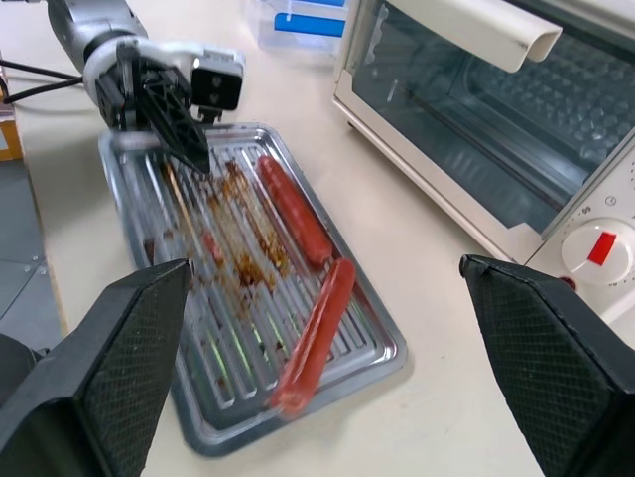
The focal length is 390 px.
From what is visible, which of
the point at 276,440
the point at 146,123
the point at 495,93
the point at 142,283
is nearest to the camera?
the point at 142,283

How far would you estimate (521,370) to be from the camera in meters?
0.076

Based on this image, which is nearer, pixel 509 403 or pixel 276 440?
pixel 509 403

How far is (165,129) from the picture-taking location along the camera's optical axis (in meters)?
0.260

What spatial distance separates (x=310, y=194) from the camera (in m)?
0.337

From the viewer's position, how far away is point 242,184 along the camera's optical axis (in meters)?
0.329

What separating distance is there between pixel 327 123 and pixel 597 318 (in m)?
0.421

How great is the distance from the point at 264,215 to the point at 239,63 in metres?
0.123

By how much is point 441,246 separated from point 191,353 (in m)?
0.234

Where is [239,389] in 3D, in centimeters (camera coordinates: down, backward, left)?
(8.5, -21.9, 4.1)

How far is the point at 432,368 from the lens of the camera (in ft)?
0.840

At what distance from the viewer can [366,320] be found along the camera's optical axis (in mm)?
271

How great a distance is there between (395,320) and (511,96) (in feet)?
0.934

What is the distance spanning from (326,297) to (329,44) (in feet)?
1.434

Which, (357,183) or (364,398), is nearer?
(364,398)

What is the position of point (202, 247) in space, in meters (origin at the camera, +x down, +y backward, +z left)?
(0.007, -0.278, 0.078)

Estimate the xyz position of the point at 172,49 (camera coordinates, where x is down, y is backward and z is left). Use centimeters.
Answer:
(-13.9, -28.4, 10.3)

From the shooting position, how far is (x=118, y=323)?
0.215 feet

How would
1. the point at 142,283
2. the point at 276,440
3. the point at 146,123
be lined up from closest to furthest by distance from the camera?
the point at 142,283
the point at 276,440
the point at 146,123

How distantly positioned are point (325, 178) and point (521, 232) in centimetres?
18.1

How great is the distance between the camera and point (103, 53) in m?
0.265

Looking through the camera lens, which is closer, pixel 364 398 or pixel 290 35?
pixel 364 398

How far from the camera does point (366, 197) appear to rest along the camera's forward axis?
0.384m
